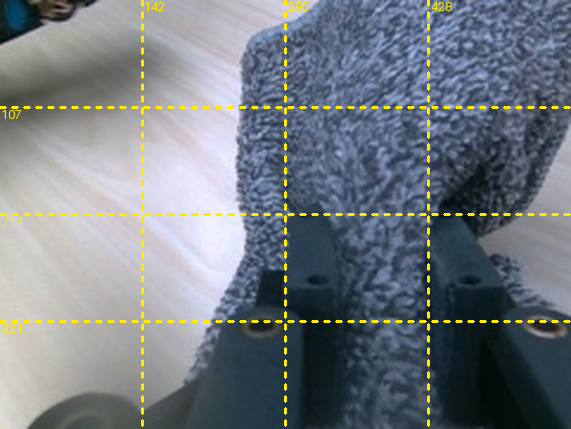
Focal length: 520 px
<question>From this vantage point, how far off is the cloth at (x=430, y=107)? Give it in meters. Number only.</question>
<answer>0.089</answer>
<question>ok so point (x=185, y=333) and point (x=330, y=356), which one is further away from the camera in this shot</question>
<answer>point (x=185, y=333)</answer>
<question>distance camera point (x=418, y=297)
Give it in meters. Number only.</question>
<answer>0.082</answer>
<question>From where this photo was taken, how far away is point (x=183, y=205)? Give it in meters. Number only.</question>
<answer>0.228</answer>
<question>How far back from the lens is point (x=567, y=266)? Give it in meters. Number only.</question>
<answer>0.163</answer>
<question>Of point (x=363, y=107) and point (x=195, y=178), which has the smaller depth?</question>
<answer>point (x=363, y=107)</answer>
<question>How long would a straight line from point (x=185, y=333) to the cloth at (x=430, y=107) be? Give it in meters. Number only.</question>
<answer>0.134</answer>
